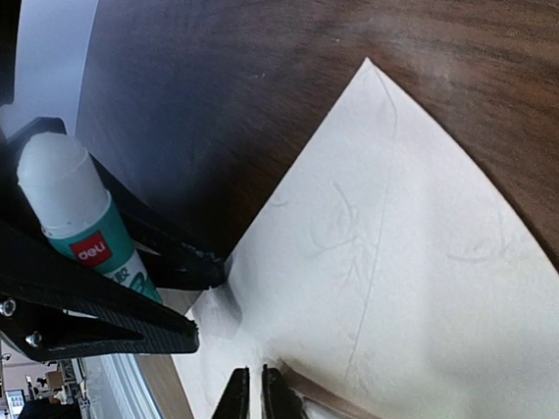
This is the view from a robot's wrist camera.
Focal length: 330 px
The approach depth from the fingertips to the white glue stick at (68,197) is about 0.3 inches.
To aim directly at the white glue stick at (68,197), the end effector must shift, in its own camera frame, up.
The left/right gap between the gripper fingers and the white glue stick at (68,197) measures 1.9 inches left.
